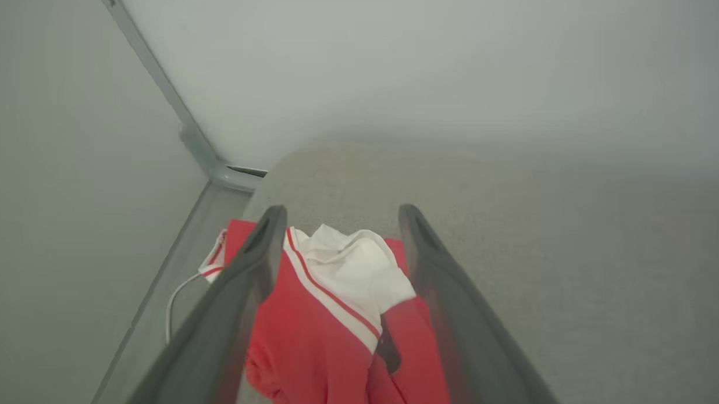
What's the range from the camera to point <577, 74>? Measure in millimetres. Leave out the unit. 368
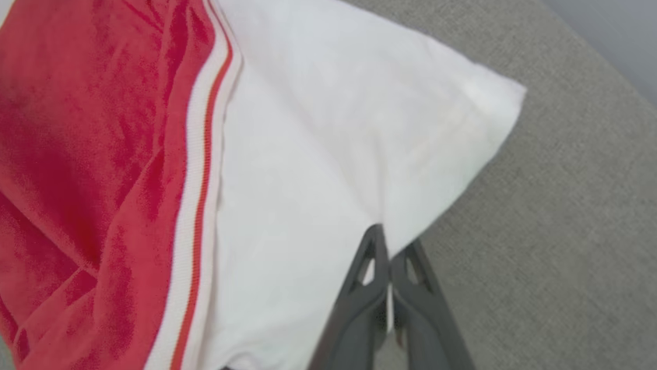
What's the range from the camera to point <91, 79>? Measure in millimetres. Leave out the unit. 197
